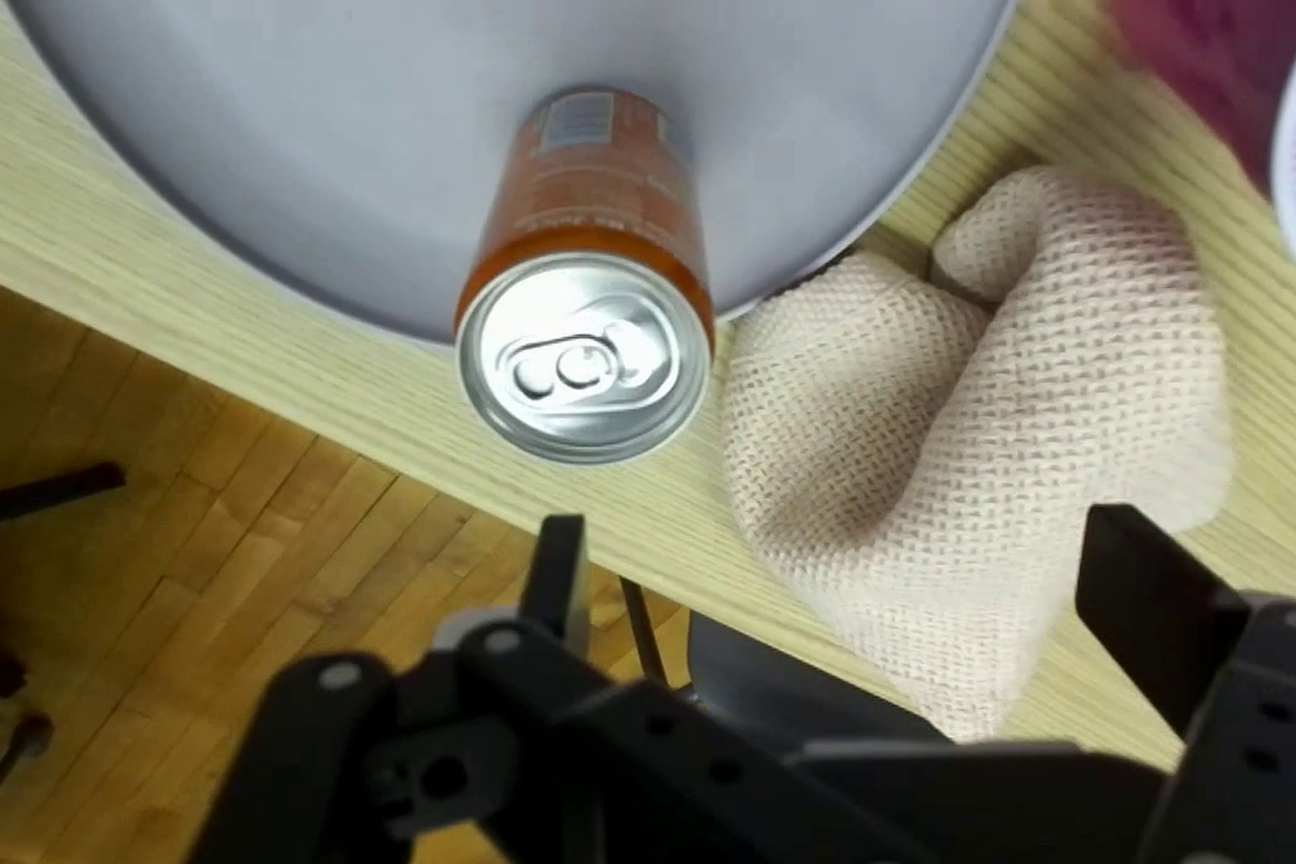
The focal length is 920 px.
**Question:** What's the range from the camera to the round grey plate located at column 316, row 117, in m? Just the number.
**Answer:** 0.262

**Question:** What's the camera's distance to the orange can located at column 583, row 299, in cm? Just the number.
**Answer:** 18.7

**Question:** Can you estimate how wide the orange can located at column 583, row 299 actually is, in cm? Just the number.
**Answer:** 4.9

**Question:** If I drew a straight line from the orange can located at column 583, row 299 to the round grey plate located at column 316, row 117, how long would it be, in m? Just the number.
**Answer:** 0.129

